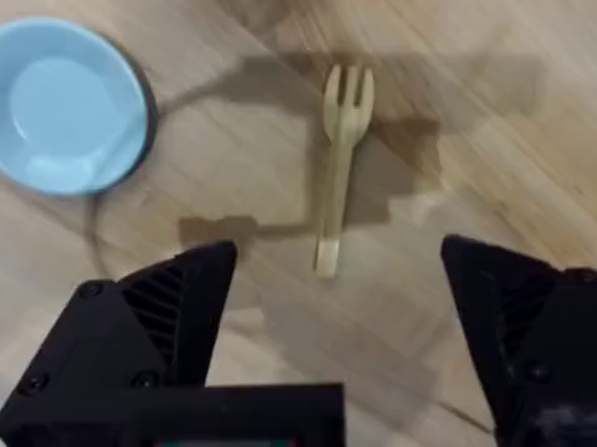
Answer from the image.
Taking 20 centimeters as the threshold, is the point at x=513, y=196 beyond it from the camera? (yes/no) yes
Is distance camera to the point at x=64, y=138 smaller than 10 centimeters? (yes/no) no
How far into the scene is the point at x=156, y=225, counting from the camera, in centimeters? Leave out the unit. 24.6
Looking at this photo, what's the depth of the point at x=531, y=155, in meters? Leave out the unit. 0.247
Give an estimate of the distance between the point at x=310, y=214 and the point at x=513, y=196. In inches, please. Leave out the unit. 4.6
